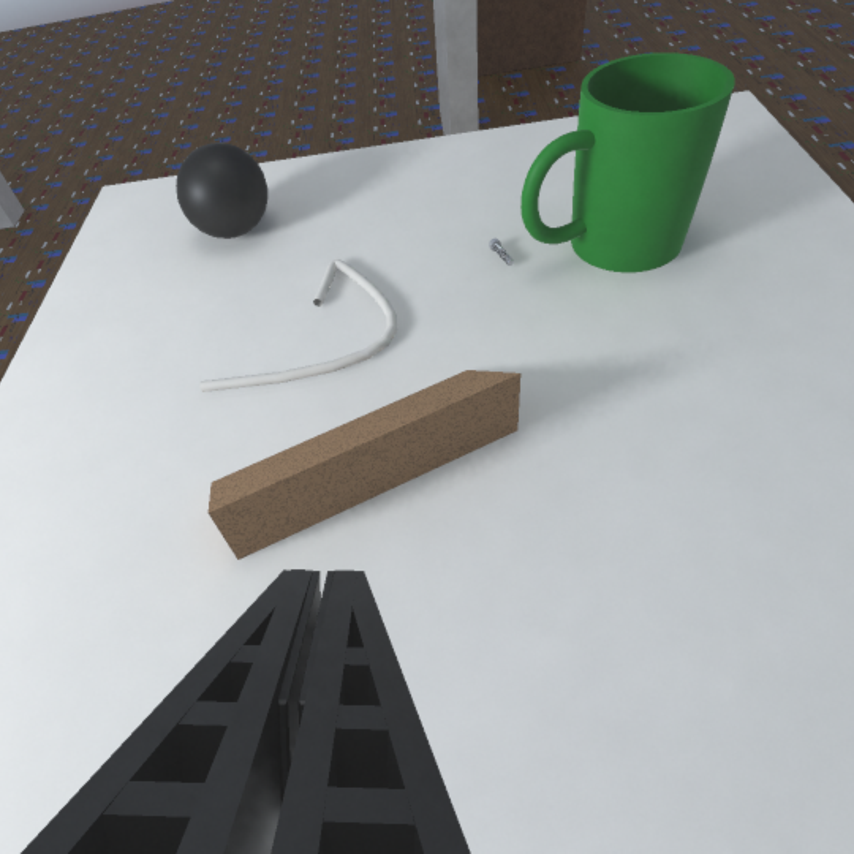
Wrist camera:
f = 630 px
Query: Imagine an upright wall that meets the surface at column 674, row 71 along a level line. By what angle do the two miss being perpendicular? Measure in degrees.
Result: 90
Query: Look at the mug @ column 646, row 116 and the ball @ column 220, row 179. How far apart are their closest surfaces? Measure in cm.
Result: 19.3
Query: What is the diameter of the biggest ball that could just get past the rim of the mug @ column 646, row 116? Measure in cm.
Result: 7.0
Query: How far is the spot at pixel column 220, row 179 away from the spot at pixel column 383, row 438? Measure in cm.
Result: 25.6
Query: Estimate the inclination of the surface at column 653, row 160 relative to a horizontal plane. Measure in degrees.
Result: 89
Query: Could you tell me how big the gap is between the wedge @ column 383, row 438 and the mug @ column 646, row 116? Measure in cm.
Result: 9.4
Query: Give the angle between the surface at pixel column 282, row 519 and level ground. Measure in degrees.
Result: 90
